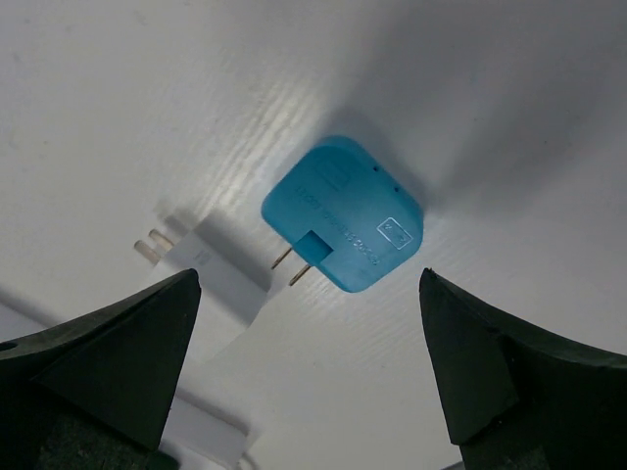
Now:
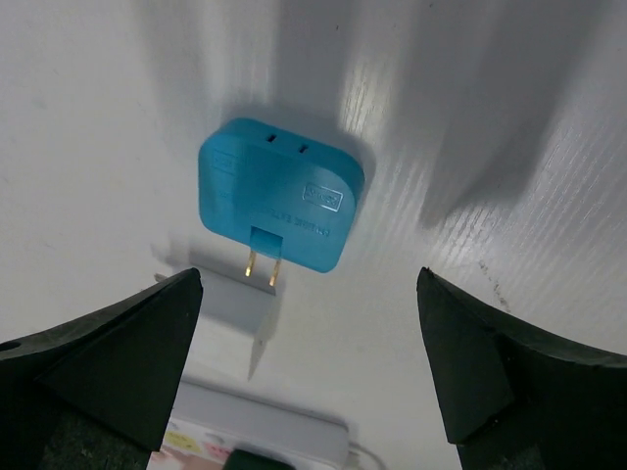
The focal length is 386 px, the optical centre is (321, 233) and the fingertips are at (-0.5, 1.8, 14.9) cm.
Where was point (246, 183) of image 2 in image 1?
[336, 195]
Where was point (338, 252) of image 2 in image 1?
[374, 280]
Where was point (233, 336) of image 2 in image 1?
[226, 319]
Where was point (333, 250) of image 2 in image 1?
[371, 277]
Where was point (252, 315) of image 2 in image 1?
[248, 305]
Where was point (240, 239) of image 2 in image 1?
[288, 236]
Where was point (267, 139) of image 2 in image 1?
[373, 168]
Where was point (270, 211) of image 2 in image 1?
[340, 225]
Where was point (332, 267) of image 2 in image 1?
[359, 290]
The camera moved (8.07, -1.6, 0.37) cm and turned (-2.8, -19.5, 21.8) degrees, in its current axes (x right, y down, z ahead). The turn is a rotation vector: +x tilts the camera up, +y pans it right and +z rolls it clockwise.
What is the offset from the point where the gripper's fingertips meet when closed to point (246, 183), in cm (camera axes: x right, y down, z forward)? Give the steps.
Match in image 1: (336, 195)
Lens distortion: small
Without the rotation = (336, 195) rotated by (2.8, 19.5, -21.8) degrees = (451, 144)
Parallax in x = 451 - 246 = 205 px
Pixels from centre = 451 - 321 = 130 px
Depth = (focal length · move right - pixels from centre · move ahead) / parallax = (386 · 8.07 - 130 · 0.37) / 205 = (3115.02 - 48.1) / 205 = 3066.92 / 205 = 15.0 cm
Right of the camera = (x - centre x) · depth / focal length = (246 - 321) · 15.0 / 386 = -2.9 cm
Down from the camera = (y - centre y) · depth / focal length = (183 - 233) · 15.0 / 386 = -1.9 cm
From the fingertips = (right, down, depth) - fingertips = (-2.9, -1.9, 15.0) - (-0.5, 1.8, 14.9) = (-2.4, -3.7, 0.1) cm
Would closing now pinch that exact spot? no
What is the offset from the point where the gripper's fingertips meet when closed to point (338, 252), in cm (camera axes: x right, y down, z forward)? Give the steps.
Match in image 1: (374, 280)
Lens distortion: small
Without the rotation = (374, 280) rotated by (2.8, 19.5, -21.8) degrees = (529, 213)
Parallax in x = 529 - 338 = 191 px
Pixels from centre = 529 - 321 = 208 px
Depth = (focal length · move right - pixels from centre · move ahead) / parallax = (386 · 8.07 - 208 · 0.37) / 191 = (3115.02 - 76.96) / 191 = 3038.06 / 191 = 15.9 cm
Right of the camera = (x - centre x) · depth / focal length = (338 - 321) · 15.9 / 386 = 0.7 cm
Down from the camera = (y - centre y) · depth / focal length = (252 - 233) · 15.9 / 386 = 0.8 cm
From the fingertips = (right, down, depth) - fingertips = (0.7, 0.8, 15.9) - (-0.5, 1.8, 14.9) = (1.2, -1.0, 1.0) cm
Would closing now pinch that exact spot? maybe
